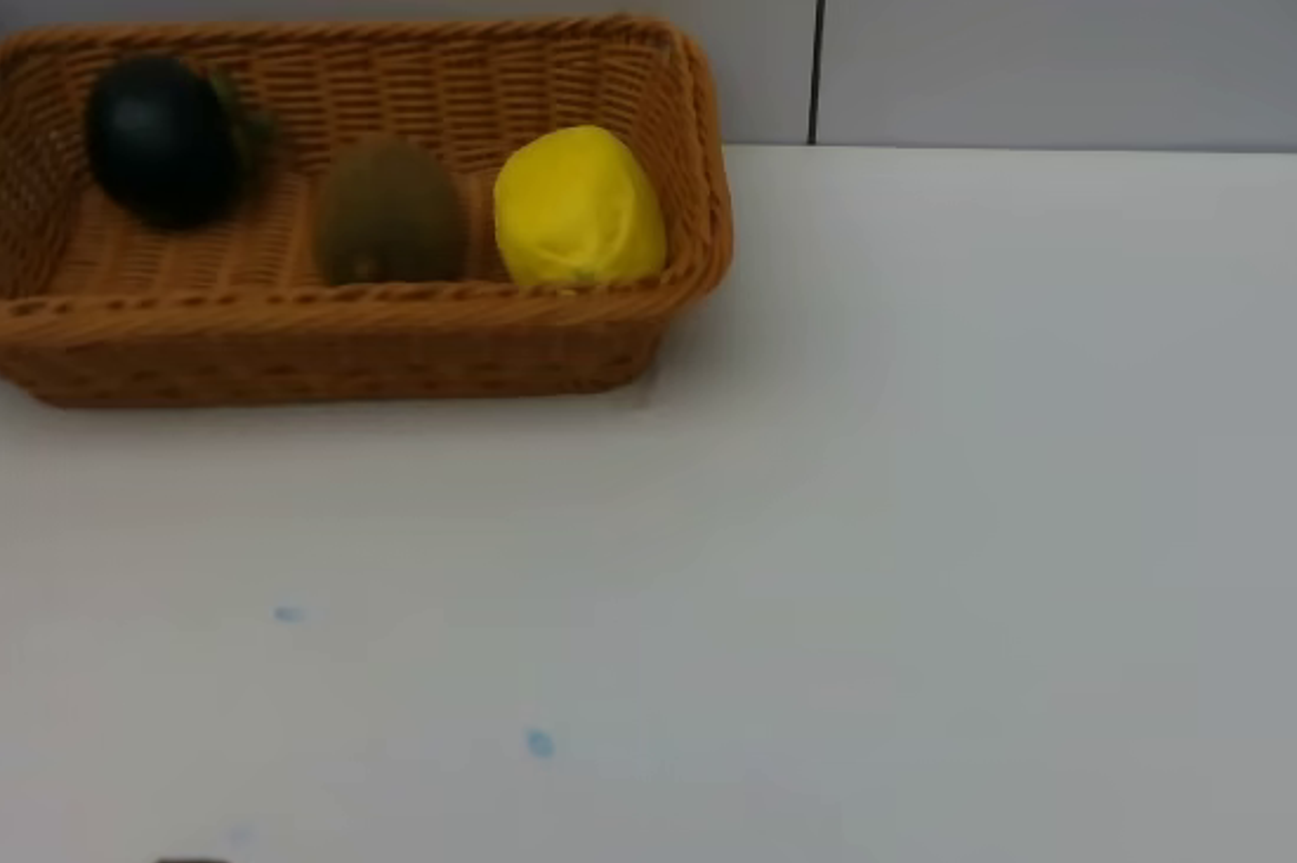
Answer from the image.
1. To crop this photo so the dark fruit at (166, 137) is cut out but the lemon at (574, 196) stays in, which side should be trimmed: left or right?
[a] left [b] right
[a] left
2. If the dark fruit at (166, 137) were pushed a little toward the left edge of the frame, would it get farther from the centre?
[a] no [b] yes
[b] yes
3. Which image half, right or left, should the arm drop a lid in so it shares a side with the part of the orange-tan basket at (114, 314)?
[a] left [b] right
[a] left
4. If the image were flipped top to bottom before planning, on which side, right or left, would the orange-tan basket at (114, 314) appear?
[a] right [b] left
[b] left
